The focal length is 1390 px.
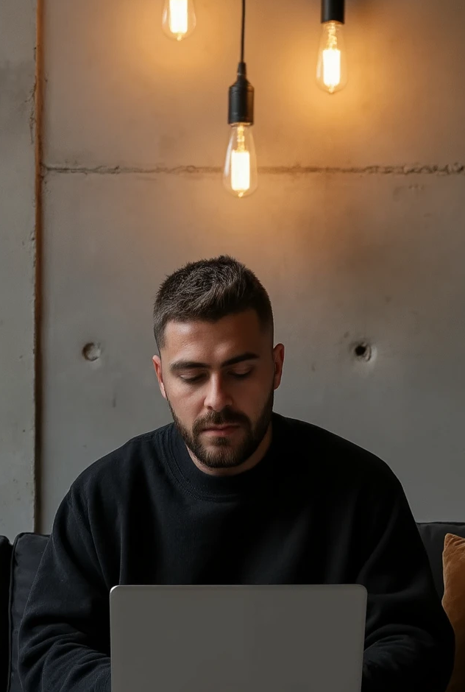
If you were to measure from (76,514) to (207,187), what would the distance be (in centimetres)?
141

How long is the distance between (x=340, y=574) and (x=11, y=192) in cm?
167

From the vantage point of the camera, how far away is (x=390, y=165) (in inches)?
137

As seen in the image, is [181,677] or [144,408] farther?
[144,408]

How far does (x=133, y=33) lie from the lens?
138 inches

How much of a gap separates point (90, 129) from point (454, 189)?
91 centimetres

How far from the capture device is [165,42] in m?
3.49

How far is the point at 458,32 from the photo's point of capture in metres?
3.50

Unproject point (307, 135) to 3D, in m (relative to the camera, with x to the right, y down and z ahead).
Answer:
(0.19, -0.52, 3.48)

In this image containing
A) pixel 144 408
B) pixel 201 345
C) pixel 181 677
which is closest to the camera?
pixel 181 677

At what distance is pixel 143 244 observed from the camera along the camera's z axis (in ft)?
11.3

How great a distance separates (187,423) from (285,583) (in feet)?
0.95

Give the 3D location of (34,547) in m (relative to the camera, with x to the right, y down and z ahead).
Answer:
(-0.39, 0.40, 2.74)

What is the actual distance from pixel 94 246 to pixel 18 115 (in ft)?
1.22

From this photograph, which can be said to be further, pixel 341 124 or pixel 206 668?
pixel 341 124

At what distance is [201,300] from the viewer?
7.00 ft

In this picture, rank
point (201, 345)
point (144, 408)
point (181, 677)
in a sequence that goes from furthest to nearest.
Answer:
point (144, 408), point (201, 345), point (181, 677)

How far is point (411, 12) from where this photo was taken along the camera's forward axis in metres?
3.51

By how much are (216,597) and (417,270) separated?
1906 millimetres

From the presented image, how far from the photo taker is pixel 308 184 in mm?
3460

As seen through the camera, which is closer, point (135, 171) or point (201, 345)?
point (201, 345)

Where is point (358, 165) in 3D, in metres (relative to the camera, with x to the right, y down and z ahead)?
(0.31, -0.44, 3.47)

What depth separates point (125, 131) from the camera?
3.47 metres
